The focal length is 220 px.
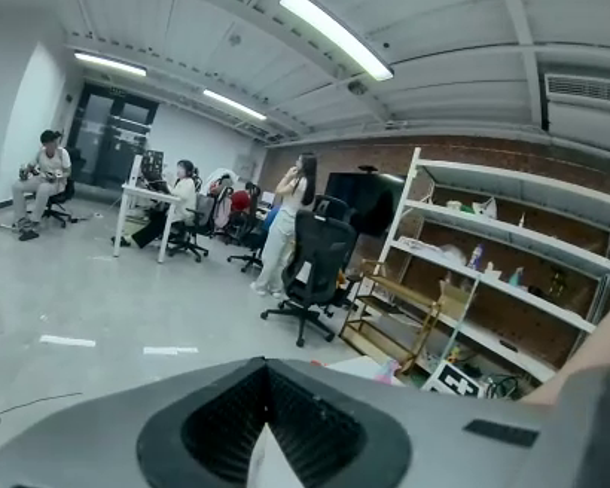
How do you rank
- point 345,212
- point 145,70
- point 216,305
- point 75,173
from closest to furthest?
point 345,212, point 216,305, point 75,173, point 145,70

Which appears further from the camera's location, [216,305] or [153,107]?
[153,107]

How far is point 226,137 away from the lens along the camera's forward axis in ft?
15.177

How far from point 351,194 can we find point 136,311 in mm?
2627

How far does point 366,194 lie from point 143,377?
107.66 inches

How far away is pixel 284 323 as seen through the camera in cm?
196.5

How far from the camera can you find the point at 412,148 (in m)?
2.891

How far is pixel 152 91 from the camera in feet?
11.200

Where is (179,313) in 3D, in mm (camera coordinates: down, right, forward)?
(522, -919, 1454)

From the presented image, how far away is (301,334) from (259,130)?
4.792 m

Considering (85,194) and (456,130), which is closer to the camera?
(456,130)

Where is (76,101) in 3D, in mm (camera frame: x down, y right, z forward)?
(-3146, -4617, 2773)

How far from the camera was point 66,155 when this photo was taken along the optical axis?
1.625 m

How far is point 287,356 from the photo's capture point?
4.907ft

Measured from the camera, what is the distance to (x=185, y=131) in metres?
4.083

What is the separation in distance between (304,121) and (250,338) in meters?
4.329

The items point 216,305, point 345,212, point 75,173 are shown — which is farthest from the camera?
point 75,173

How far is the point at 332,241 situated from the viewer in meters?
1.636

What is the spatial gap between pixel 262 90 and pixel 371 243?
3.088 meters

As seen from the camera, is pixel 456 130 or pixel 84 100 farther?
pixel 84 100

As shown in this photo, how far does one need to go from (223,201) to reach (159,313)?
1741mm

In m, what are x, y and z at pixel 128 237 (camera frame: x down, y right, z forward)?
(-0.095, -2.113, 2.203)

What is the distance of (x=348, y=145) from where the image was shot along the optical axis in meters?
3.745
